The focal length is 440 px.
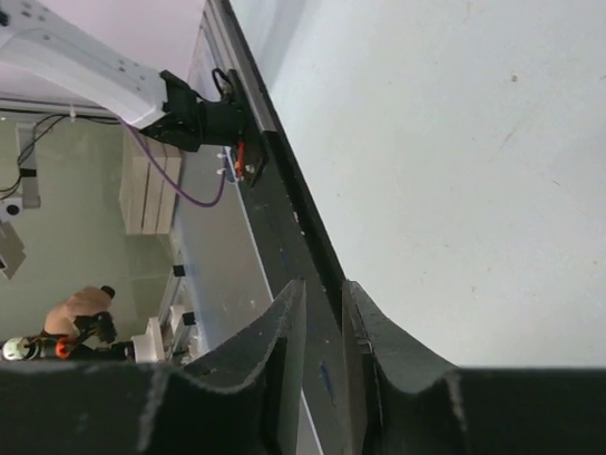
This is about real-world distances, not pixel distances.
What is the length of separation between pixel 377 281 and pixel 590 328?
194mm

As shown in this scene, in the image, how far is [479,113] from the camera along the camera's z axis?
0.30 meters

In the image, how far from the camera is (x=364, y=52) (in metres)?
0.41

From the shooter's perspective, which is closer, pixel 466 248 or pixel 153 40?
pixel 466 248

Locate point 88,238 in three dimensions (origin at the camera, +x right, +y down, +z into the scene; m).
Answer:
(-0.568, 0.029, 1.181)

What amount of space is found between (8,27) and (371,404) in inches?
18.93

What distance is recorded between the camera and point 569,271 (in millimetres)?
245

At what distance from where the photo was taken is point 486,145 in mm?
294

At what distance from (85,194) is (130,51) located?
465 mm

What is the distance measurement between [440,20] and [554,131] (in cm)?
13.3

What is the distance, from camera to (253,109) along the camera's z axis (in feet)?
2.04

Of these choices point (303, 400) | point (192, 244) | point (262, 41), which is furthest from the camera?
point (192, 244)

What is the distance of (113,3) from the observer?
0.78 metres

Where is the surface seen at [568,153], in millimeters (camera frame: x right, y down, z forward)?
(154, -43, 244)

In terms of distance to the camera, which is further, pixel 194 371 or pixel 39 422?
pixel 194 371

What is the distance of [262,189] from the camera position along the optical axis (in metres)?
0.61

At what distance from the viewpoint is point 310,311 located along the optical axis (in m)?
0.51

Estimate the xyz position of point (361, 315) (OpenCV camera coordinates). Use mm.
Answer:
(14, 22, 106)

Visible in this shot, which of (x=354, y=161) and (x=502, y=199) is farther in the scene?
(x=354, y=161)

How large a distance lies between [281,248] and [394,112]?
0.833 ft

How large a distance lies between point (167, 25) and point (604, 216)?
0.83 m

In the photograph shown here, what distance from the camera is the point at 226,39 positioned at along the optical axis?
0.72 meters

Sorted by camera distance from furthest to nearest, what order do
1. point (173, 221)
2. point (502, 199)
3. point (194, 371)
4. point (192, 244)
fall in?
point (173, 221) → point (192, 244) → point (502, 199) → point (194, 371)
